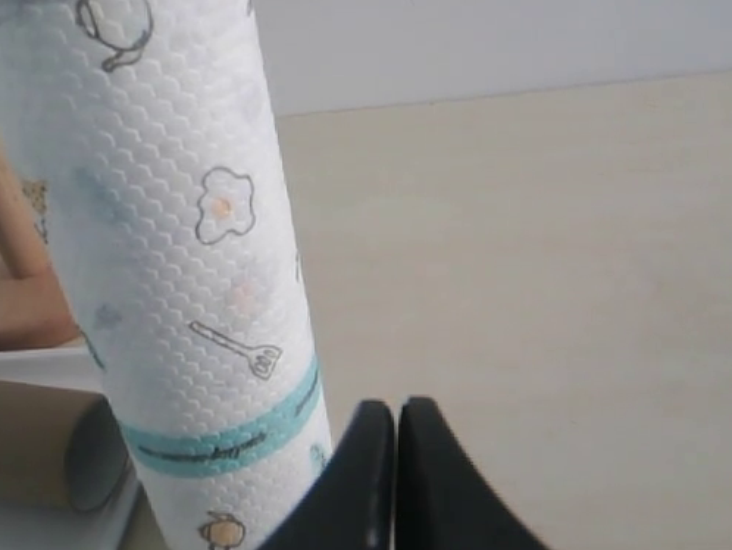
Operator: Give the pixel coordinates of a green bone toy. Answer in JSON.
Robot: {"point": null}
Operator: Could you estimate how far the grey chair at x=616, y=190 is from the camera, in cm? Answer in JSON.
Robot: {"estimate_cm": null}
Operator: How far into the scene is the point at x=255, y=530, counting from the camera, in cm? Answer in JSON.
Robot: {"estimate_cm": 29.5}
Operator: camera to the point at x=106, y=408 distance pls
[cm] Answer in JSON.
Robot: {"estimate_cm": 33.8}
Operator: Please tell me the depth of the roll at x=174, y=246 as seen from the camera. [cm] Answer in JSON.
Robot: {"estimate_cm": 22.0}
